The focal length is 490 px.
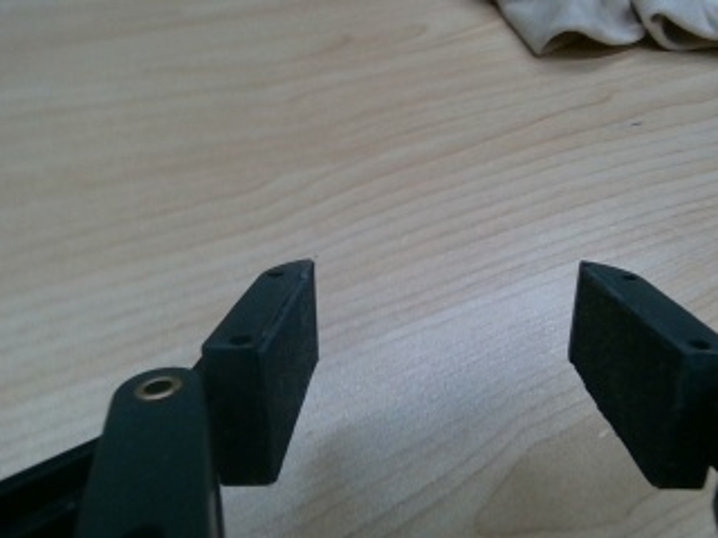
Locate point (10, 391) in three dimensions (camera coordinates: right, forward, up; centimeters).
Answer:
(-8.9, 13.2, -3.1)

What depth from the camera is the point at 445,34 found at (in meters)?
0.254

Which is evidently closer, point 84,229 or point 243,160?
point 84,229

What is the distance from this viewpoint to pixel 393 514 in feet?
0.361

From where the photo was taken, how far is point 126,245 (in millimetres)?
163

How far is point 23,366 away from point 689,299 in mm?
194

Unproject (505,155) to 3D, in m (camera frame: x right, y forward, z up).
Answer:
(0.059, 0.190, 0.045)

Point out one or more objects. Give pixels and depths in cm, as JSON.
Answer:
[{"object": "pale cloth", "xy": [658, 23], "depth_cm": 23.4}]

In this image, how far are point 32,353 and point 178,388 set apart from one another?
96 mm

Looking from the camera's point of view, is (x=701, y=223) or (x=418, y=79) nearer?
(x=701, y=223)

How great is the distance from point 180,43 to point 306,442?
212 mm

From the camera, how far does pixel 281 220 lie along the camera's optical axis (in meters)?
0.169

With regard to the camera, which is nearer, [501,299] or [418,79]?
[501,299]

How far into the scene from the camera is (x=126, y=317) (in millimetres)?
145

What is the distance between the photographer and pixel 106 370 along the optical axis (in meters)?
0.135

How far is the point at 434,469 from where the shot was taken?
116mm

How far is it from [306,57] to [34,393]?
181 mm

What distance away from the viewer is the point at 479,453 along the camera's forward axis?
118 millimetres
